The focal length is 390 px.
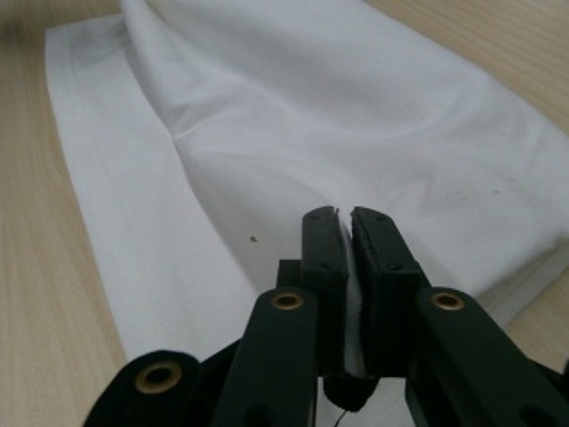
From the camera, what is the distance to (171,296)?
164 mm

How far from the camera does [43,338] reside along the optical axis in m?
0.163

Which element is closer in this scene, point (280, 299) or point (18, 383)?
point (280, 299)

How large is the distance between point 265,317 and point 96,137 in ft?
0.673

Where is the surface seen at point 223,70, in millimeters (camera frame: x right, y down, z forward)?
(-36, -84, 228)

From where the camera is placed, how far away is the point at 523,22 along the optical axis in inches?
9.44

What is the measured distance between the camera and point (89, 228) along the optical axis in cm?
19.2

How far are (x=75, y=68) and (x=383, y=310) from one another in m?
0.288

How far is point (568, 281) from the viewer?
0.137 metres

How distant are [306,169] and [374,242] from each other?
98 millimetres

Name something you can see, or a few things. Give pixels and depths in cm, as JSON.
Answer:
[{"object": "cloth", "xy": [331, 134], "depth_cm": 19.0}]

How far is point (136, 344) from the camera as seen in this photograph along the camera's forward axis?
15.5cm

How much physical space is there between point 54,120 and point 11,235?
8.7 centimetres

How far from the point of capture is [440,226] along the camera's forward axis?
139 mm

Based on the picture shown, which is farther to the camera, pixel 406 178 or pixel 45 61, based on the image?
pixel 45 61

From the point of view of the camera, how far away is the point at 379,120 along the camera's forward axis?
0.183 m

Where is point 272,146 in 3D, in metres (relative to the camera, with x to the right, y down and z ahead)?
(-0.006, -0.034, 0.196)

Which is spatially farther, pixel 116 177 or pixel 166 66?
pixel 166 66
